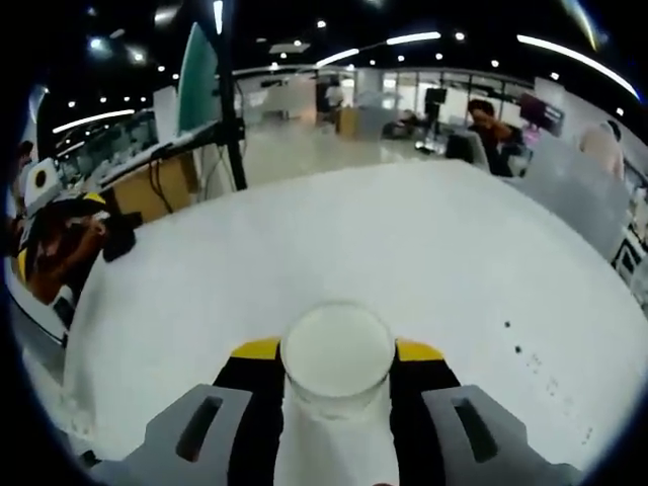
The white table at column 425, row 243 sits 10.9in from the camera.
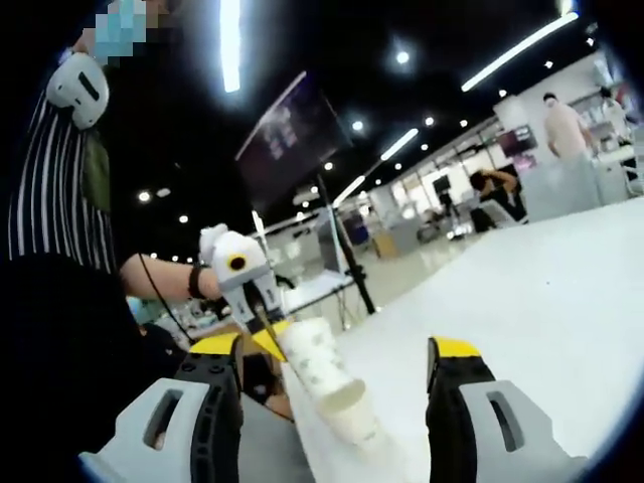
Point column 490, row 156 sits 164.5in from the camera.
